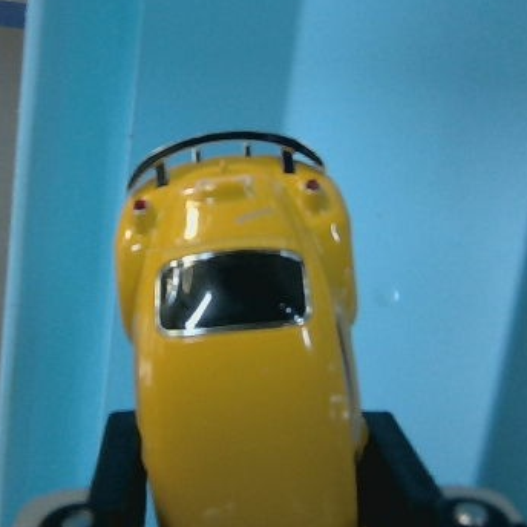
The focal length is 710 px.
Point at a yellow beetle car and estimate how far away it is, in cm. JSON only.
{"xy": [233, 241], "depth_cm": 12.9}
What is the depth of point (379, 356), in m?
0.289
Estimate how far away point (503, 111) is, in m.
0.270
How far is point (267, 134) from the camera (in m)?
0.275
